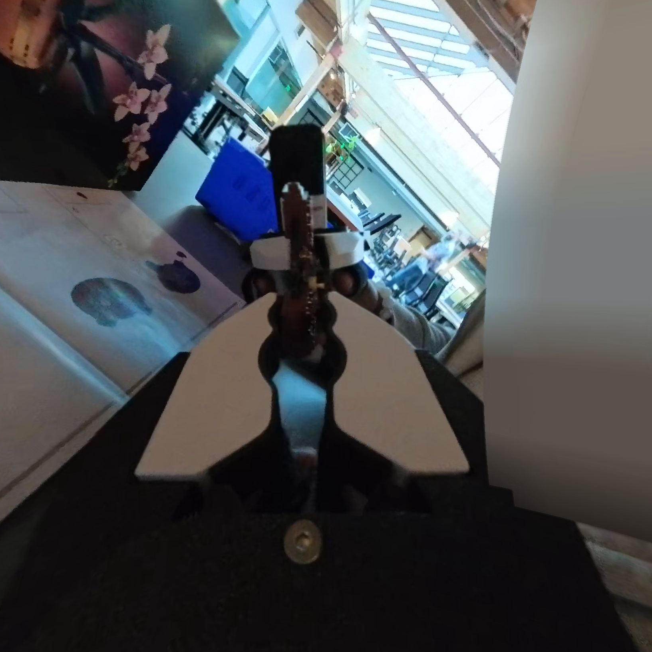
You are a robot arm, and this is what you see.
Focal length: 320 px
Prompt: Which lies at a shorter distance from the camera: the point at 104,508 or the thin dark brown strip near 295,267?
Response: the point at 104,508

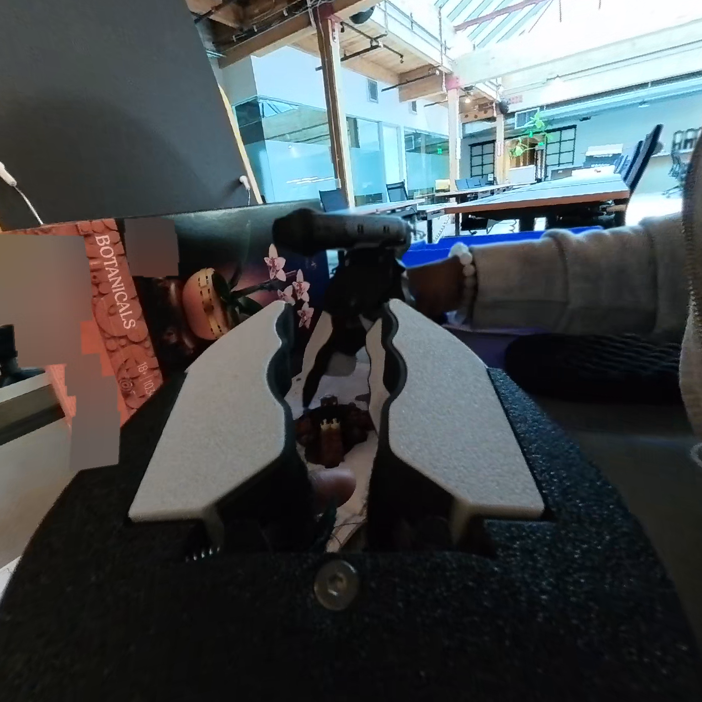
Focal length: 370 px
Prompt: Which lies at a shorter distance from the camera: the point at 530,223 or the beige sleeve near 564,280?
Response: the beige sleeve near 564,280

